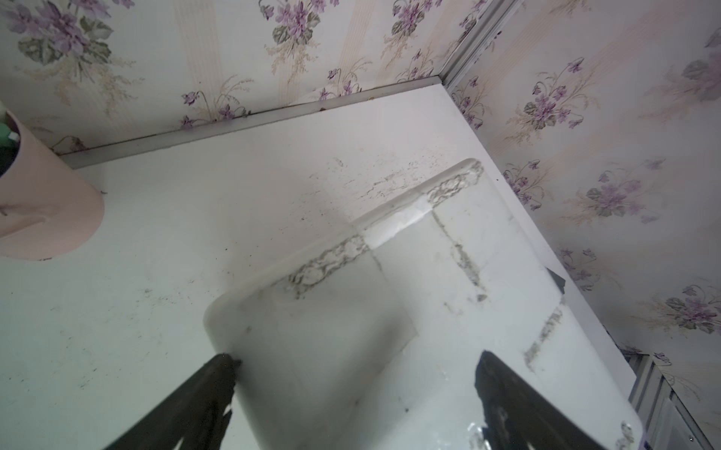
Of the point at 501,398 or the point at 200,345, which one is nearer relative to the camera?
the point at 501,398

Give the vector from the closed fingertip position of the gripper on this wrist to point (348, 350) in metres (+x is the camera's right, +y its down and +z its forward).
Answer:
(-0.003, 0.000, 0.010)

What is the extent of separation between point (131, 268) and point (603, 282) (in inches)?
33.54

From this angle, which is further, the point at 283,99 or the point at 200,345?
the point at 283,99

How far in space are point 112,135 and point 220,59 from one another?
0.16 meters

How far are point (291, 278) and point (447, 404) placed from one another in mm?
87

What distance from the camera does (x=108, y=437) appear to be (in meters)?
0.23

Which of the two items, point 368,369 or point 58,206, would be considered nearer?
point 368,369

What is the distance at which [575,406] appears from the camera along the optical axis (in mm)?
141

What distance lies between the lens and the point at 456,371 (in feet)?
0.39

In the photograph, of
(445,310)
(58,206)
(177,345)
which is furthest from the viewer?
(177,345)

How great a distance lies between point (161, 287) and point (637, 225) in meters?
0.79

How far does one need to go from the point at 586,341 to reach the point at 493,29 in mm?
613

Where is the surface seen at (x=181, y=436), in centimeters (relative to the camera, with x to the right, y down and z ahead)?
(-4.7, 5.5, 6.9)

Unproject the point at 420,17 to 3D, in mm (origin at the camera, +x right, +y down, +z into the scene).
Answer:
(115, -341, 450)

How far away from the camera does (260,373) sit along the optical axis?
93mm

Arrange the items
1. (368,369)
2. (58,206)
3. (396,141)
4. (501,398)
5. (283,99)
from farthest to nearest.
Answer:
1. (396,141)
2. (283,99)
3. (58,206)
4. (368,369)
5. (501,398)

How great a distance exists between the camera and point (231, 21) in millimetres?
293

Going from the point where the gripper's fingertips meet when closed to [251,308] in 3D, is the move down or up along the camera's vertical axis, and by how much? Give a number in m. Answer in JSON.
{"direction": "up", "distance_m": 0.019}

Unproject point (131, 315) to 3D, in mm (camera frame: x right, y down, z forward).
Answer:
(-234, 92, 263)

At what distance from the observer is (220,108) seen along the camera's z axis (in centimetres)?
37.8

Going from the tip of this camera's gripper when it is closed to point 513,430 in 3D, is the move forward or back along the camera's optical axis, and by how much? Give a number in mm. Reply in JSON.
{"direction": "back", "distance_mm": 18}

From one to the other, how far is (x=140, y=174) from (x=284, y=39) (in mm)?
249

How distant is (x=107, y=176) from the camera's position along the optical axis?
298 millimetres

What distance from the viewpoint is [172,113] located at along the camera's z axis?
0.34 m

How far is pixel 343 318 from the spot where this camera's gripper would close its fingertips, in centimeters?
1.8

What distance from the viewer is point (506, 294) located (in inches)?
5.78
